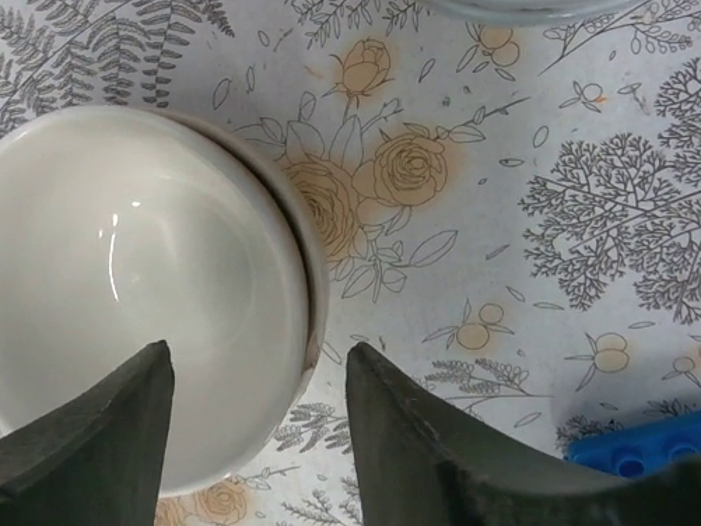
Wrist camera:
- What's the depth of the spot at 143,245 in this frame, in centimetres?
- 22.3cm
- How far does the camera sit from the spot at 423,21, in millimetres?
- 215mm
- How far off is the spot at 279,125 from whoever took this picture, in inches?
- 9.1in
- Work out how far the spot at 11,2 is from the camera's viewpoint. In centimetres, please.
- 23.7cm
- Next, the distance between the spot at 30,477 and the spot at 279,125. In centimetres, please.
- 18.4cm
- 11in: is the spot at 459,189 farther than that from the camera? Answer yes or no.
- no
